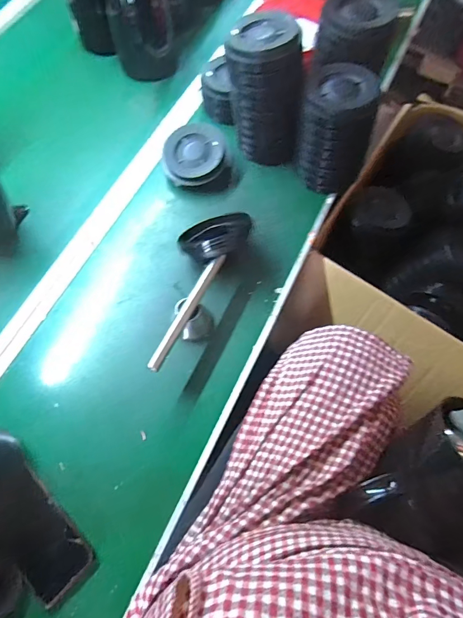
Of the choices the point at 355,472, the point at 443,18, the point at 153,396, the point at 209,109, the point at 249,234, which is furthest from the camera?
the point at 443,18

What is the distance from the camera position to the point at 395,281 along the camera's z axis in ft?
2.518

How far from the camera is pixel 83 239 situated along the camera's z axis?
2.220 feet

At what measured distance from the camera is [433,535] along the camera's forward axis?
0.416m

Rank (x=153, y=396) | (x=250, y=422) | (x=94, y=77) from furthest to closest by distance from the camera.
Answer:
(x=94, y=77) → (x=153, y=396) → (x=250, y=422)

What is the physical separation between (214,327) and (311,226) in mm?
260

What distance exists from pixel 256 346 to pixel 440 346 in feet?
1.015

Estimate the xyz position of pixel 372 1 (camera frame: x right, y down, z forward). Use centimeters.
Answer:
(22.0, -48.0, 59.2)

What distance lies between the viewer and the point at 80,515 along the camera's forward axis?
49.2 cm

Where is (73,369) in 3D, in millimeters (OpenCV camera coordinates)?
(-241, 92, 578)

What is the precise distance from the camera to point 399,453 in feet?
1.475

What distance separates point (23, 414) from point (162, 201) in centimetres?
41.1

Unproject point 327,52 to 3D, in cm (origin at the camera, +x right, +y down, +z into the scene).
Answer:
(16.0, -42.7, 63.1)

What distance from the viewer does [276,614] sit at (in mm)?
227

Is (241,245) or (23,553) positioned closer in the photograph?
(23,553)

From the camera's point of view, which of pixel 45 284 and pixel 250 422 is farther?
pixel 45 284

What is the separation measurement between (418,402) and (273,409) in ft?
1.144

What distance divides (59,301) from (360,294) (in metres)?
0.511

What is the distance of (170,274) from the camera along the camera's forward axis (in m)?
0.632

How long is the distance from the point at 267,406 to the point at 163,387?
0.173 metres

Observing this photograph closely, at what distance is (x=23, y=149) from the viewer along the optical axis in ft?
2.477

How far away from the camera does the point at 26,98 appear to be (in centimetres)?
80.3

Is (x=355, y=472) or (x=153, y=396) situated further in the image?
(x=153, y=396)
